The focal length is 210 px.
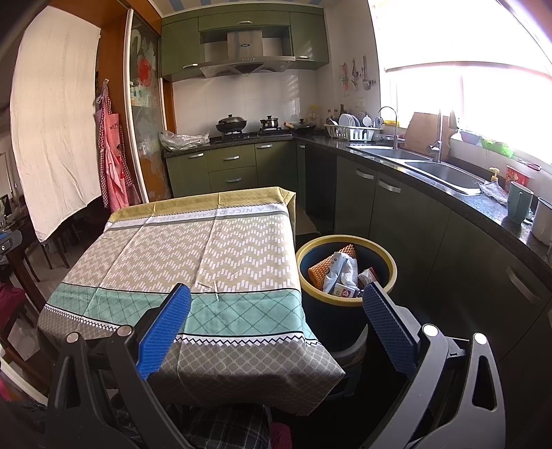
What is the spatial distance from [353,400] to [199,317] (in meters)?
0.799

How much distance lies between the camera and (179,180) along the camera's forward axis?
192.2 cm

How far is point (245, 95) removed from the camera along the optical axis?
2.081 m

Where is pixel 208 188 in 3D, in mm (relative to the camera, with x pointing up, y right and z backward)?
(392, -653, -2015)

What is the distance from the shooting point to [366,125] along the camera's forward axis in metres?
1.408

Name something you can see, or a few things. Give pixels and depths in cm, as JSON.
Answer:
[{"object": "double sink", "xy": [438, 169], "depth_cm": 79.8}, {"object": "dish rack", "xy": [351, 133], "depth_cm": 136.0}]

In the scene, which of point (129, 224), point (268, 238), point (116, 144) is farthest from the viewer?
point (116, 144)

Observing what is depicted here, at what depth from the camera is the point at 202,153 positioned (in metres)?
1.837

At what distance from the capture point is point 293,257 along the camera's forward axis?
1.366ft

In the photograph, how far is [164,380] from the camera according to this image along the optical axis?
0.197 metres

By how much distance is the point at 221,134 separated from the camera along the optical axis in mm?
2221

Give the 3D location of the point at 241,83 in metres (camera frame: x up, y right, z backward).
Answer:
(1.645, -0.375, -2.007)

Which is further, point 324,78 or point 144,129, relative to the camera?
point 324,78

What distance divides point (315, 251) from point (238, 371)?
36.4cm

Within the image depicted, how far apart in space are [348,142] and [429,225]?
40.58 inches

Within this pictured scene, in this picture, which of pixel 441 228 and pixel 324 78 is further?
pixel 324 78

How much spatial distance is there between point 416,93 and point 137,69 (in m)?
2.130

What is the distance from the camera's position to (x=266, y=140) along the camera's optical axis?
74.32 inches
